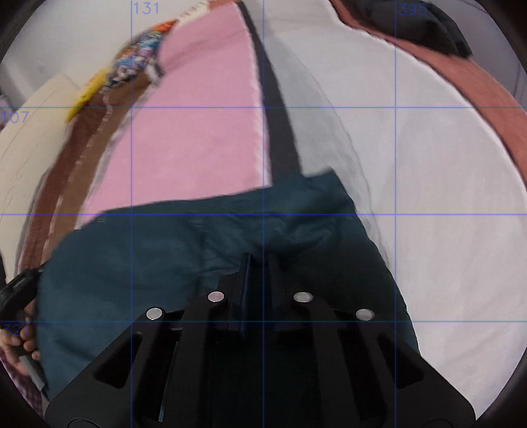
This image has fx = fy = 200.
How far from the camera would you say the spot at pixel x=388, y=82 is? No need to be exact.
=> Around 23 cm
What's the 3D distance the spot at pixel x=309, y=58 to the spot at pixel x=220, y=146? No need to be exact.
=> Around 28 cm
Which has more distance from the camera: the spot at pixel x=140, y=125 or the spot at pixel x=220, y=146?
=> The spot at pixel x=140, y=125
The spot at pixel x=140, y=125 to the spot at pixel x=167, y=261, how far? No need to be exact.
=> Around 40 cm
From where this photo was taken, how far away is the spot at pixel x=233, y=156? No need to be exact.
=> Around 23 cm
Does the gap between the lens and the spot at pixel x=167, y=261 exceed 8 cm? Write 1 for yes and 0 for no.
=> 1
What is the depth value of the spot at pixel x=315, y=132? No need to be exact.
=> Around 22 cm
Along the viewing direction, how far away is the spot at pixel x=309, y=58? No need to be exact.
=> Around 32 cm
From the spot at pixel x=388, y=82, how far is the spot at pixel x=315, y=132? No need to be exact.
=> Around 19 cm
